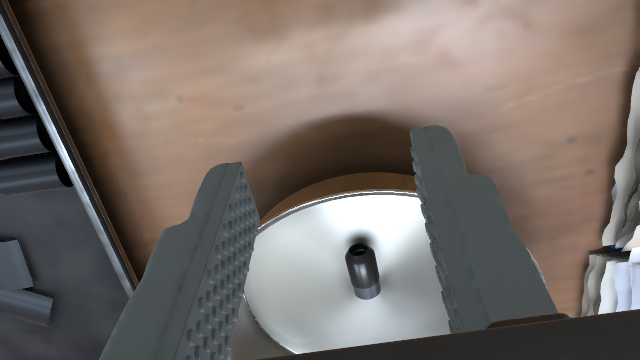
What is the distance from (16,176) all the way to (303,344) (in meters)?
0.161

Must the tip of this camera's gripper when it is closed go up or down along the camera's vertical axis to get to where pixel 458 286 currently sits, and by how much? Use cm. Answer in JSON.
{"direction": "down", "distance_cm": 1.9}

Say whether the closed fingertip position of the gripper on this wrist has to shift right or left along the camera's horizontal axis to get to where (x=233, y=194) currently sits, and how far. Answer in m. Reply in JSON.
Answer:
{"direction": "left", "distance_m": 0.025}

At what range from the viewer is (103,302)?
290 millimetres

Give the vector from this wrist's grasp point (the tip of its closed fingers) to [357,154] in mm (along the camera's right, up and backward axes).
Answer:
(14, 10, -89)

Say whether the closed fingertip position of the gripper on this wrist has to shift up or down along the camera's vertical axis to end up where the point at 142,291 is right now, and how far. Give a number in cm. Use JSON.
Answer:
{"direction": "down", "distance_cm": 2.3}

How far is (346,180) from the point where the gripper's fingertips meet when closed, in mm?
73

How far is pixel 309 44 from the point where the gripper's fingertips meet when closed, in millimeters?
82

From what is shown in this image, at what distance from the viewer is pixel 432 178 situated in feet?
0.396

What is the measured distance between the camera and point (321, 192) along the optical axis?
0.717 ft

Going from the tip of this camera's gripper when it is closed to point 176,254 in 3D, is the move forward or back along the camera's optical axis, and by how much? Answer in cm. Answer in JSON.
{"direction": "back", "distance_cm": 3.8}

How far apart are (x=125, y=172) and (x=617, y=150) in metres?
0.220

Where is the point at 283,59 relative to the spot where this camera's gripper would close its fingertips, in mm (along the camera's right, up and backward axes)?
(-18, 47, -66)

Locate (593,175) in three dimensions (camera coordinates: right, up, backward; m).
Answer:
(0.123, 0.002, -0.245)

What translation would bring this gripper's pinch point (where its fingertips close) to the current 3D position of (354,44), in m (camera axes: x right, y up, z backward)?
(0.011, 0.052, -0.062)

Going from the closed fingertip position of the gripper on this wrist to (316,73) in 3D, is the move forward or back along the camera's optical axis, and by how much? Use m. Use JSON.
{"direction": "forward", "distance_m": 0.069}

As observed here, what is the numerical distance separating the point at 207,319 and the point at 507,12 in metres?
0.165

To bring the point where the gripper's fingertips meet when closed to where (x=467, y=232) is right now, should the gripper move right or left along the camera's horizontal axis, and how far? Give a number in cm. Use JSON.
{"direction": "right", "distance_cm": 2.4}

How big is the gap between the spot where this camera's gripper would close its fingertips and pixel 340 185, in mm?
68

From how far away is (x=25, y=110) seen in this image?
0.712ft
